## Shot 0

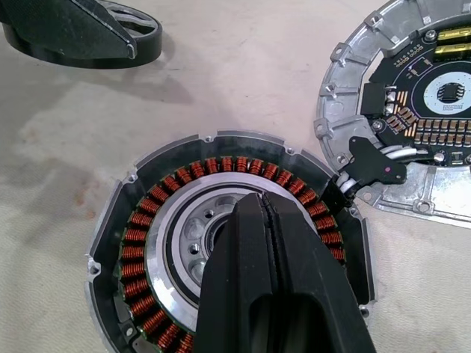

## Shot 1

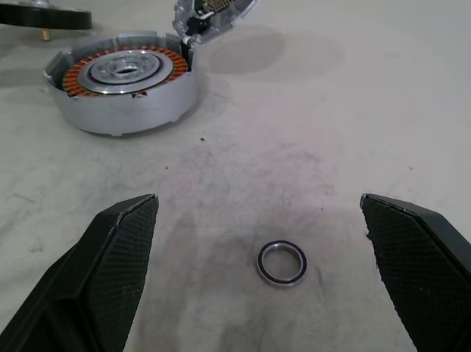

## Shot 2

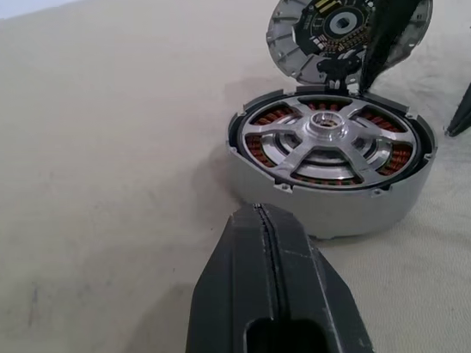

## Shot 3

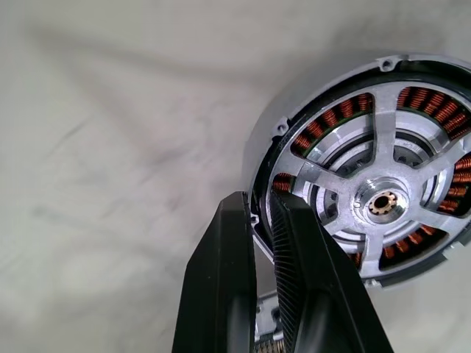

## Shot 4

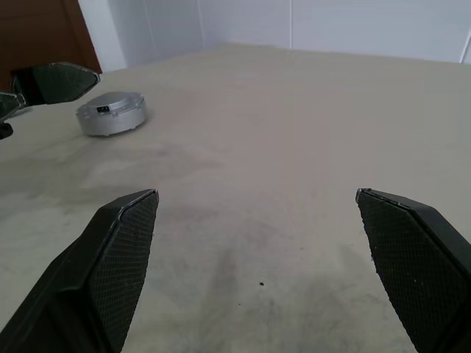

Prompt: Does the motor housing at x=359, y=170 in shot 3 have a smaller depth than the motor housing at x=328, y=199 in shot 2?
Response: Yes.

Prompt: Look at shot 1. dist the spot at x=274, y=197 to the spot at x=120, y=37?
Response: 16.2 cm.

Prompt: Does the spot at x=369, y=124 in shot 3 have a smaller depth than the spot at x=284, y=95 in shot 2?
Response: Yes.

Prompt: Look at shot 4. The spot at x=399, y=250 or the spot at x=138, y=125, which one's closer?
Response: The spot at x=399, y=250.

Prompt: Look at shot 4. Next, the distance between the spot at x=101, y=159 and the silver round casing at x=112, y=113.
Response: 7.6 cm.

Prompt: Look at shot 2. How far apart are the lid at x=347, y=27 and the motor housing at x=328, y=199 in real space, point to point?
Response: 11.4 cm.

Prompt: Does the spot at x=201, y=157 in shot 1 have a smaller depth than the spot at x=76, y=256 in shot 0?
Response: No.

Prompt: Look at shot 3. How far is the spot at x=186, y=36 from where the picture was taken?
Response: 12.0 cm.

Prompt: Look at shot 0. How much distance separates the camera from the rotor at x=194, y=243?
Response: 10.8 cm.

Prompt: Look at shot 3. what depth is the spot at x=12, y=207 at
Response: 12.9 cm.

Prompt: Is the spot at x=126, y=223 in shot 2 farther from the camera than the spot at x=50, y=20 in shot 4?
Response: No.

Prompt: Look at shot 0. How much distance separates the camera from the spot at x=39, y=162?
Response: 14.9 cm.

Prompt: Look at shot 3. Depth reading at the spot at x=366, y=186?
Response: 11.0 cm.

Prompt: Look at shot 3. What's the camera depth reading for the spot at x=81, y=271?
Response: 13.9 cm.

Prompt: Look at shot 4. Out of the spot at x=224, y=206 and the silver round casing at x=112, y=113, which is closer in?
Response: The spot at x=224, y=206.

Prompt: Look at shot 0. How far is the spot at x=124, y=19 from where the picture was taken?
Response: 19.3 cm.

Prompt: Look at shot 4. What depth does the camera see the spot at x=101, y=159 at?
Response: 33.7 cm.

